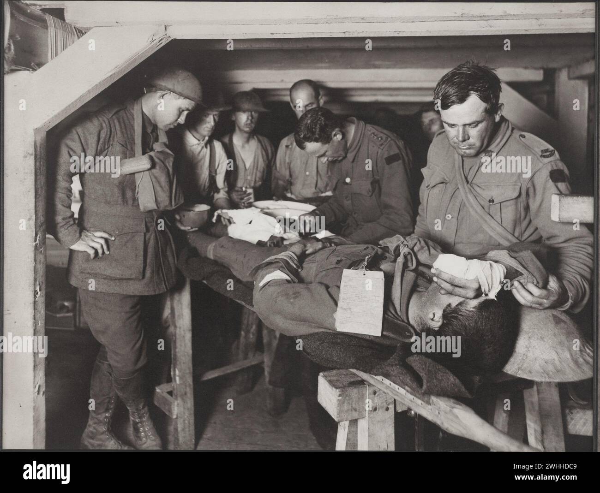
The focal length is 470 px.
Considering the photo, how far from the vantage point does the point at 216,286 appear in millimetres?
2527

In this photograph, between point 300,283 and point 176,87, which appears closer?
point 300,283

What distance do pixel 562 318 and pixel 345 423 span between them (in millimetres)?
954

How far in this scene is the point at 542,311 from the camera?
1803 mm

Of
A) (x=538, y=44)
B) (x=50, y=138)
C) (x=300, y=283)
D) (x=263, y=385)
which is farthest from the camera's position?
(x=263, y=385)

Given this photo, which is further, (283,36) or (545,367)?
(283,36)

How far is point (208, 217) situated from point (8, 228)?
44.4 inches

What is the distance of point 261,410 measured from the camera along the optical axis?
3.61 meters

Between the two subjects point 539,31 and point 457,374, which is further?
point 539,31

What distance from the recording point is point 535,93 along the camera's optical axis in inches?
159

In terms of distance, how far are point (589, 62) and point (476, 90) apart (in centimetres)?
169

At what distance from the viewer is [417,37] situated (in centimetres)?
293

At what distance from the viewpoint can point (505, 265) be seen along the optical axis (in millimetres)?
1777

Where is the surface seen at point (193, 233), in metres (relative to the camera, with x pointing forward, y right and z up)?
(2.96, -0.67, 0.08)

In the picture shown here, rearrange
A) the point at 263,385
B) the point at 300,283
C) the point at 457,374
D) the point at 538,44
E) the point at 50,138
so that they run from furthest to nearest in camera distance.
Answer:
the point at 263,385 > the point at 538,44 > the point at 50,138 > the point at 300,283 > the point at 457,374

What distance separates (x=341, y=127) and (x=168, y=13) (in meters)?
1.14

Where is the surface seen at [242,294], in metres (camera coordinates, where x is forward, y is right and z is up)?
(2.36, -0.29, -0.24)

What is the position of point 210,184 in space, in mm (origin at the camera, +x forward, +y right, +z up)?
(3352, -634, 439)

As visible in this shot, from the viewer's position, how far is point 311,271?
2.14 meters

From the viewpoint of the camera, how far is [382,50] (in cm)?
325

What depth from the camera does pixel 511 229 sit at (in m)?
2.17

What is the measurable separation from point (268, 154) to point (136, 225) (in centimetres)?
131

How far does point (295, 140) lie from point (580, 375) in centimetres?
192
